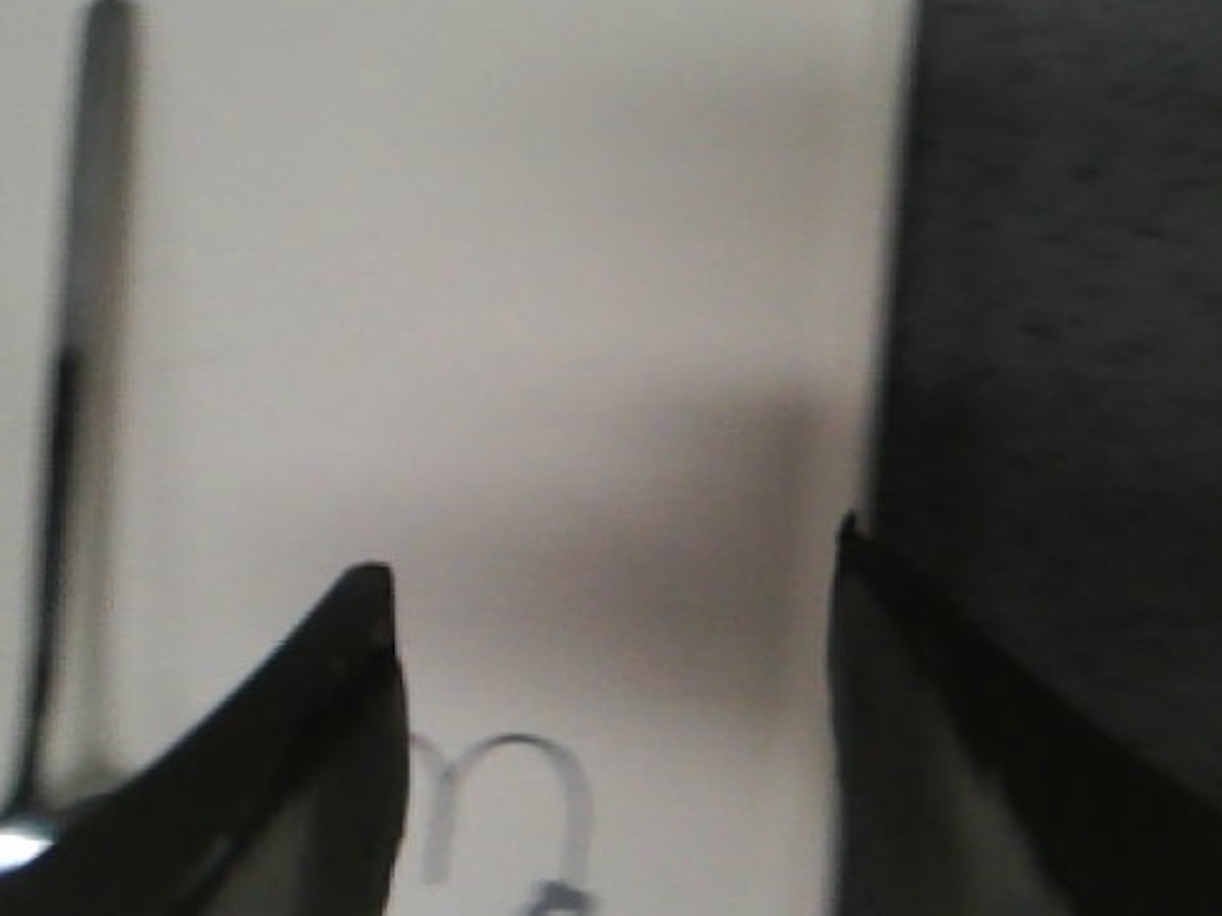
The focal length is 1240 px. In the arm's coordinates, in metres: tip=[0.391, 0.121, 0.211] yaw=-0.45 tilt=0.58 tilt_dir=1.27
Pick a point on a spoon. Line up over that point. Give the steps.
Spoon: at (26, 823)
Where the gripper would land: (676, 612)
Offset right in the image ≈ -0.106 m
Offset up in the image ≈ -0.031 m
Image right, in the arm's axes = (cos(yaw), sin(yaw)) = (cos(-0.45), sin(-0.45)) = (0.900, -0.435)
Image up, in the arm's axes = (-sin(yaw), cos(yaw)) = (0.435, 0.900)
Move = offset right × image right + offset up × image up = -0.106 × (0.900, -0.435) + (-0.031) × (0.435, 0.900) = (-0.109, 0.018) m
New position = tip + move = (0.391, 0.121) + (-0.109, 0.018) = (0.282, 0.139) m
Length of the move = √((-0.109)² + 0.018²) = 0.110 m
Lined up already (within 0.02 m)? 0.110 ≥ 0.02, so no
